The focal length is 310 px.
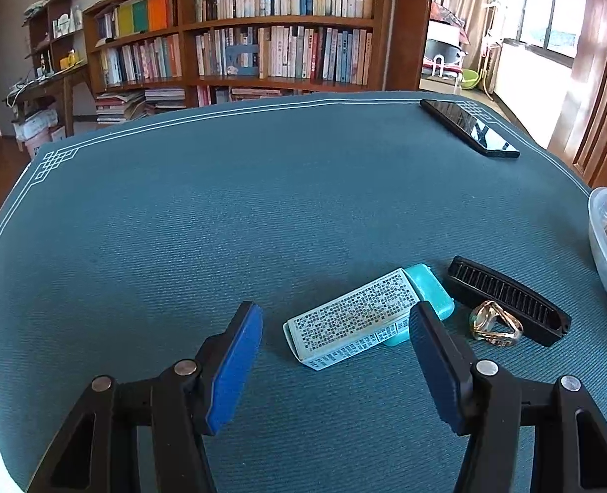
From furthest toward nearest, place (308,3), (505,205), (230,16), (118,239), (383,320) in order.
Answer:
1. (230,16)
2. (308,3)
3. (505,205)
4. (118,239)
5. (383,320)

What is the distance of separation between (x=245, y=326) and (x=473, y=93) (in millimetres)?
4378

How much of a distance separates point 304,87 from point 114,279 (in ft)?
3.322

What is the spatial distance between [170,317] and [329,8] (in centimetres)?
107.2

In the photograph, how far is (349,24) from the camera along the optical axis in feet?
2.597

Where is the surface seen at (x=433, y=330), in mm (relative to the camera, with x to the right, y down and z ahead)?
(42, 28, 92)

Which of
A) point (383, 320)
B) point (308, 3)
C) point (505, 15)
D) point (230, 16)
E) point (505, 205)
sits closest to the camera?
point (383, 320)

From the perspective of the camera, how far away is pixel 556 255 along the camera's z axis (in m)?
0.196

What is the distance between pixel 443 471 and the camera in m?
0.107

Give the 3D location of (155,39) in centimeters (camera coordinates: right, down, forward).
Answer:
(-73.2, -95.1, 106.7)

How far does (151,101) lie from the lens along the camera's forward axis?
4.101 ft

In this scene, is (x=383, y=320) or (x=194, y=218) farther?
(x=194, y=218)

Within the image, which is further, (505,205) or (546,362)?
(505,205)

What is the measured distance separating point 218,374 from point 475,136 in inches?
15.17

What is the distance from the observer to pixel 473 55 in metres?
3.252

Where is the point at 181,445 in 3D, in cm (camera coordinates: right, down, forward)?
(-2.7, 4.3, 5.2)

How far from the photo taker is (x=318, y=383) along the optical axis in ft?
0.474

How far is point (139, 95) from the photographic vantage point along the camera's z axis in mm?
1263

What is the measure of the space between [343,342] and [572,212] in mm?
305

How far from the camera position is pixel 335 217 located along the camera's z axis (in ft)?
0.749

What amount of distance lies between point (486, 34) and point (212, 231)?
4.703 meters

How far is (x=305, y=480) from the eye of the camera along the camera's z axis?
110mm

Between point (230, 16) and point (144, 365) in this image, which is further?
point (230, 16)
